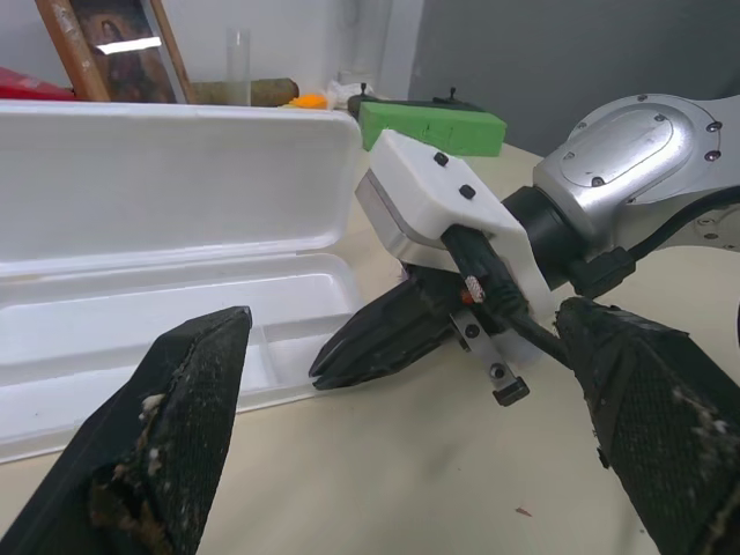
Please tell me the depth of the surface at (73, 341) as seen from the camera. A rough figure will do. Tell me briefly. Along the camera's viewing axis, the surface at (73, 341) is 24 centimetres out.
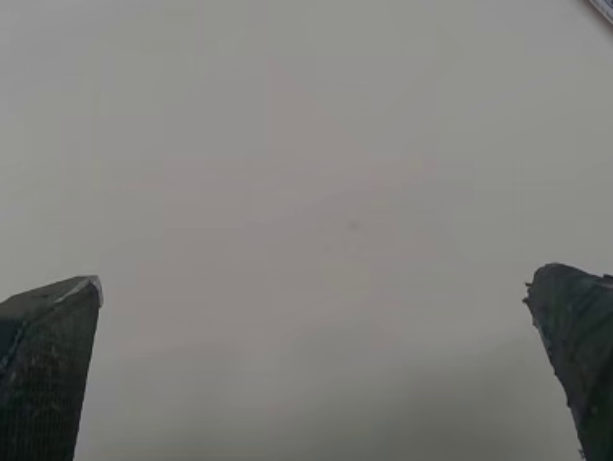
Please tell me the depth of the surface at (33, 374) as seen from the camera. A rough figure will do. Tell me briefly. Along the camera's viewing axis, the surface at (33, 374) is 7 centimetres out.
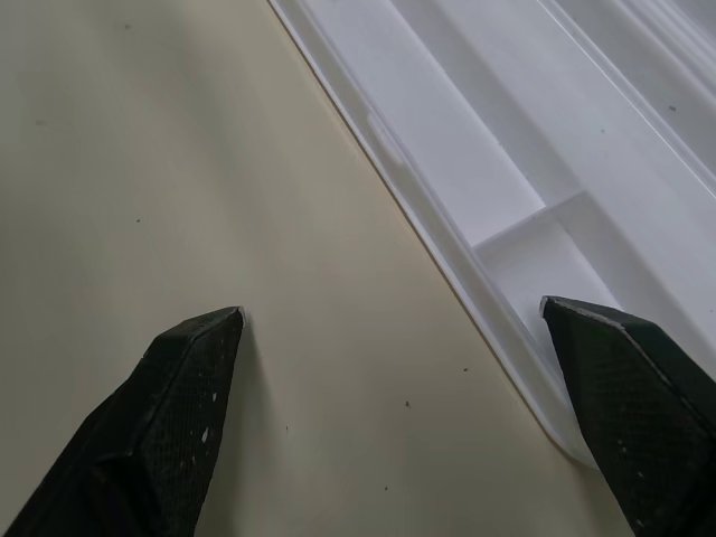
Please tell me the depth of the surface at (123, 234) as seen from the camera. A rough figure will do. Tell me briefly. Along the camera's viewing axis, the surface at (123, 234) is 11 centimetres out.
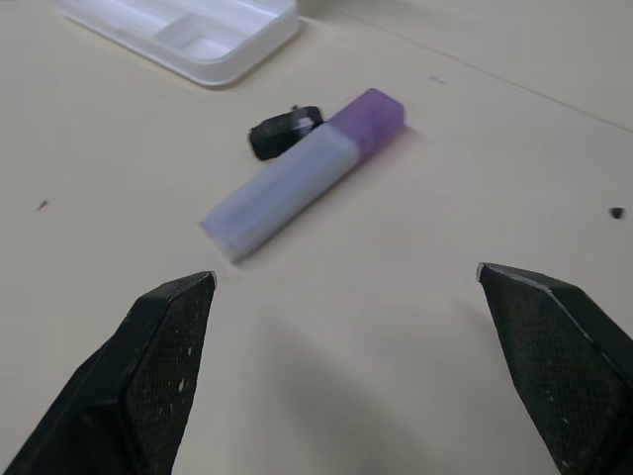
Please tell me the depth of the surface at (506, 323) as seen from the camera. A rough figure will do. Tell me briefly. Along the camera's viewing axis, the surface at (506, 323) is 9 centimetres out.
